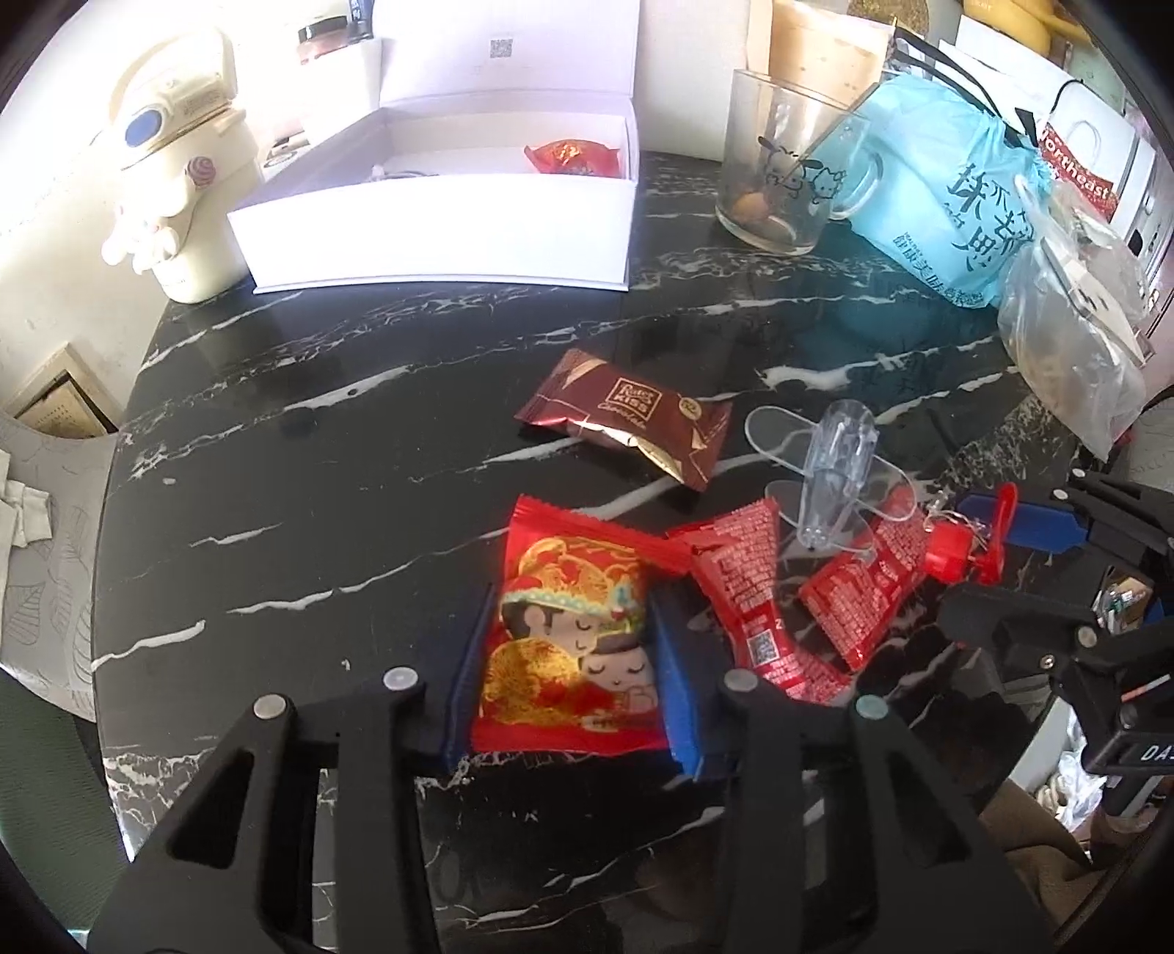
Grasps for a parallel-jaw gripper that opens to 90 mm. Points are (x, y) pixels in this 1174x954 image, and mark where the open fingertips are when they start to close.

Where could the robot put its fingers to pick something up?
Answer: [[593, 478], [653, 368]]

